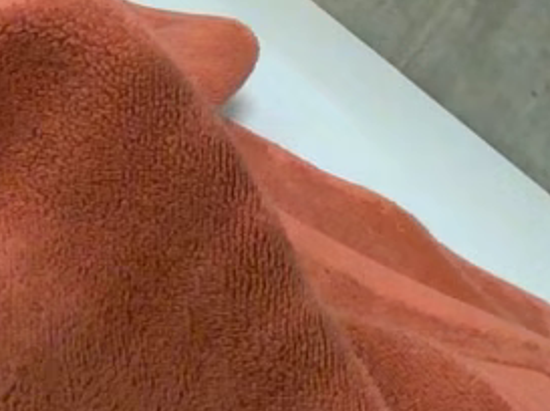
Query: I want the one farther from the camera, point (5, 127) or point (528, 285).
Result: The more distant is point (528, 285).
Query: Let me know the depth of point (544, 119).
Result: About 658 millimeters from the camera.
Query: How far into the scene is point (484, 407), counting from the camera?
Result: 279 millimeters.
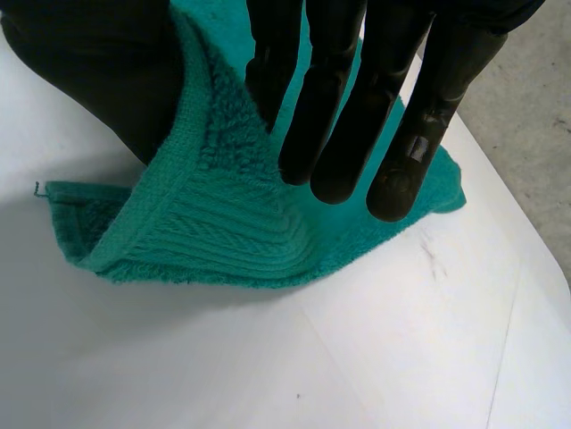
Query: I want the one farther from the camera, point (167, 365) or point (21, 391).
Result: The more distant is point (167, 365).
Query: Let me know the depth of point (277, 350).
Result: About 165 millimeters from the camera.
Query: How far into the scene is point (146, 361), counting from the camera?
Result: 128 millimeters.
